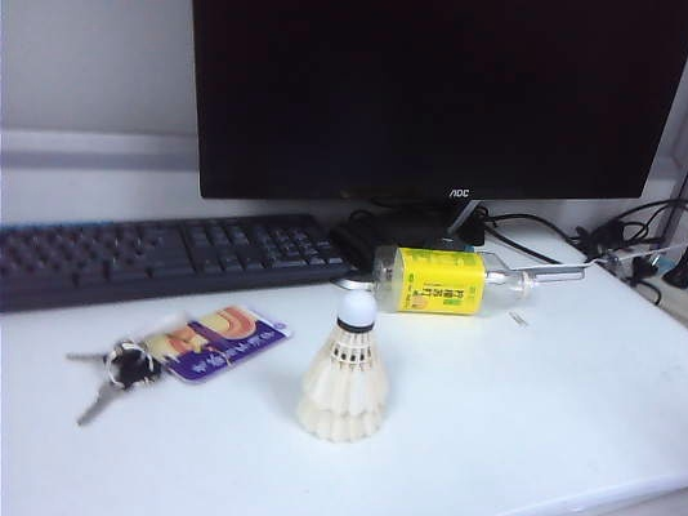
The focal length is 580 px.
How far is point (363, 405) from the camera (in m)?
0.418
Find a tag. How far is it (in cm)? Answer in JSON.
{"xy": [213, 342], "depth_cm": 48.9}
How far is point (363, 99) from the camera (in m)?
0.560
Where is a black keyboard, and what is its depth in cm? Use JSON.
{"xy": [61, 265], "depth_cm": 51.5}
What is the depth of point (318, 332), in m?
0.537
